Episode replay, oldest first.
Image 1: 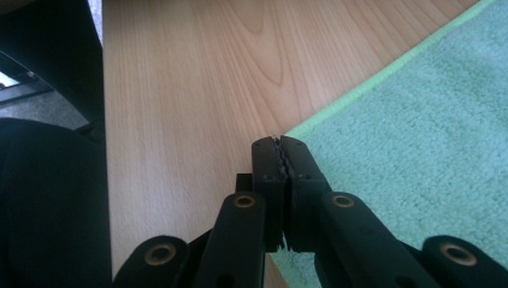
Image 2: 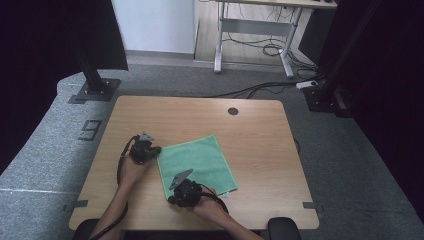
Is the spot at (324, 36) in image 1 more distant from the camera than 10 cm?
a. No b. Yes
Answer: b
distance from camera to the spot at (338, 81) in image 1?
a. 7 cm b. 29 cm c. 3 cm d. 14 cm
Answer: d
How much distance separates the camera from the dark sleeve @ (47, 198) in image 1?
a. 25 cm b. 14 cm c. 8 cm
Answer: b
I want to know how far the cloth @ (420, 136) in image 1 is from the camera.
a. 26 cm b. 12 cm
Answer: b
